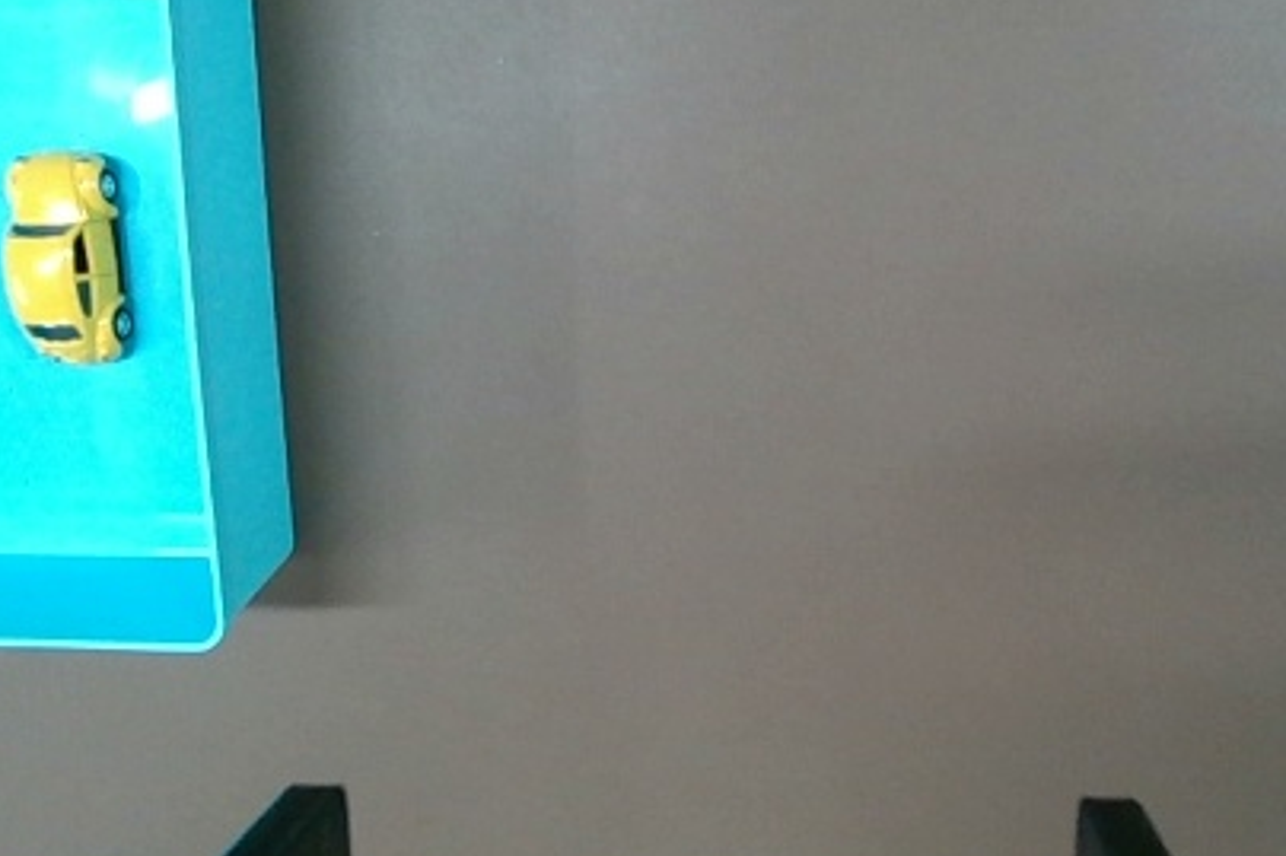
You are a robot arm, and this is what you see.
Physically, the yellow beetle car is about 0.100 metres in length.
Looking through the camera, the yellow beetle car is about 0.589 metres away.
